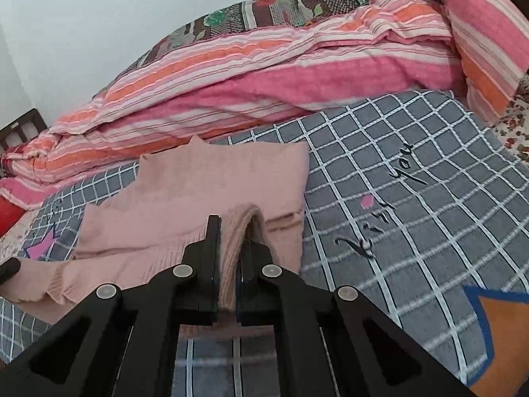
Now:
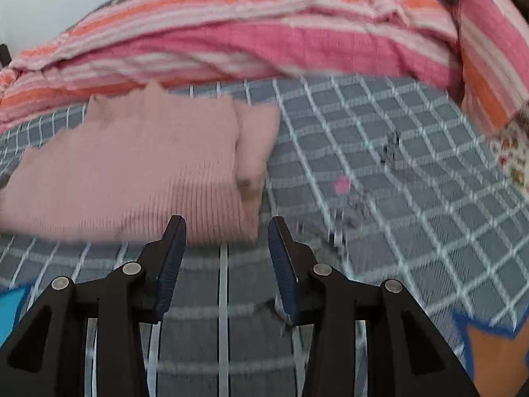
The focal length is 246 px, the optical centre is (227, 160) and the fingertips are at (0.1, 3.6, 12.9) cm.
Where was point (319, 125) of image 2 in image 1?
[342, 150]
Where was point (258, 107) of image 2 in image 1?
[288, 144]
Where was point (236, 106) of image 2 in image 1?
[270, 147]
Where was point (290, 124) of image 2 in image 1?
[317, 155]
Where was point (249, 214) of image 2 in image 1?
[295, 239]
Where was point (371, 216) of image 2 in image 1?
[392, 220]
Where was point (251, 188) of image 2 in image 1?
[294, 217]
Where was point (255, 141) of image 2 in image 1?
[291, 175]
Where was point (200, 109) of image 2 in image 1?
[239, 155]
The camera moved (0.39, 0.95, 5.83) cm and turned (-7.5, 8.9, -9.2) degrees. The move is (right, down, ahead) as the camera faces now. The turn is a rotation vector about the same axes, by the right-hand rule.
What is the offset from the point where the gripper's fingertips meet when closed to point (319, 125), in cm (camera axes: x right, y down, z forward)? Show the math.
Same point in image 1: (342, 150)
Lens distortion: too large to triangulate
Depth ~ 28.5 cm
Right of the camera ~ 11.3 cm
Down from the camera ~ -4.4 cm
Offset = (right, down, depth) - fingertips = (11.3, -4.4, 28.5) - (0.1, 3.6, 12.9) = (11.2, -8.0, 15.6) cm
If I closed now, would that point be between the fingertips? no
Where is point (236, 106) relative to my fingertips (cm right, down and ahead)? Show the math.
Same point in image 1: (270, 147)
Lens distortion: too large to triangulate
Depth ~ 33.1 cm
Right of the camera ~ 1.2 cm
Down from the camera ~ -7.5 cm
Offset = (right, down, depth) - fingertips = (1.2, -7.5, 33.1) - (0.1, 3.6, 12.9) = (1.1, -11.1, 20.2) cm
If I closed now, would that point be between the fingertips? no
